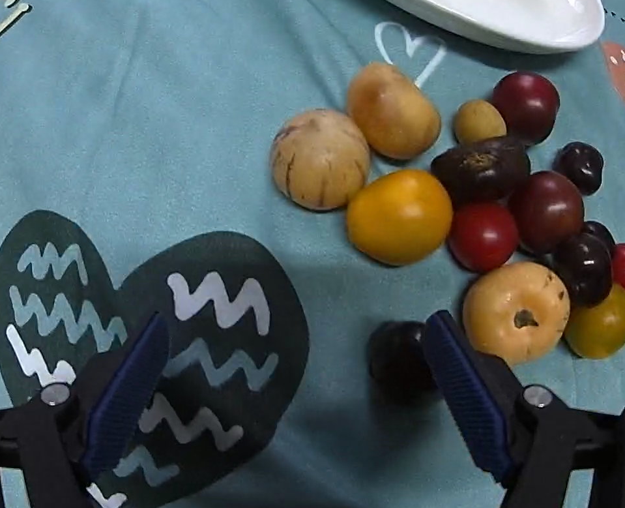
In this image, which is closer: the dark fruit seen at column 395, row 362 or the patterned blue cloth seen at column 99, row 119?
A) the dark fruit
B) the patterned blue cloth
A
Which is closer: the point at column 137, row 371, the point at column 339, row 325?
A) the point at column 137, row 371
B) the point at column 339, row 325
A
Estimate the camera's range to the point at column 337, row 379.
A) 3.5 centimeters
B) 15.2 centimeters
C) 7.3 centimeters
B
